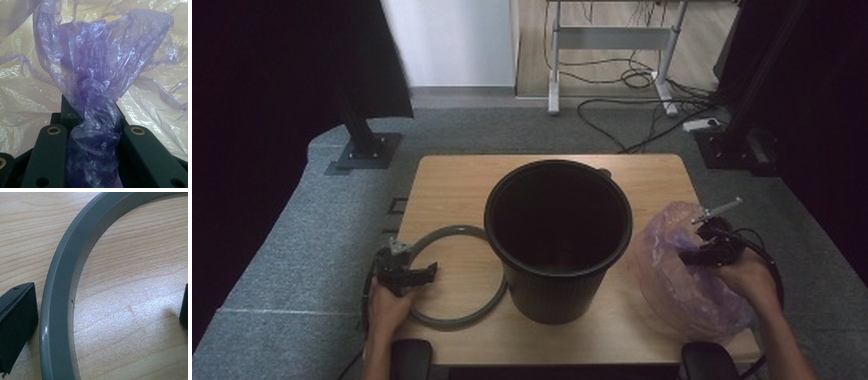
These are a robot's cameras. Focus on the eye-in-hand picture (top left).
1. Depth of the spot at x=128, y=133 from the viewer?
About 3.0 in
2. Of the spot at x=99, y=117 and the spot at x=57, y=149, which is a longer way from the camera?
The spot at x=99, y=117
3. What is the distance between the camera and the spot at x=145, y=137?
About 2.9 in
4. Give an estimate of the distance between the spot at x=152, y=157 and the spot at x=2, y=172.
About 2.0 in
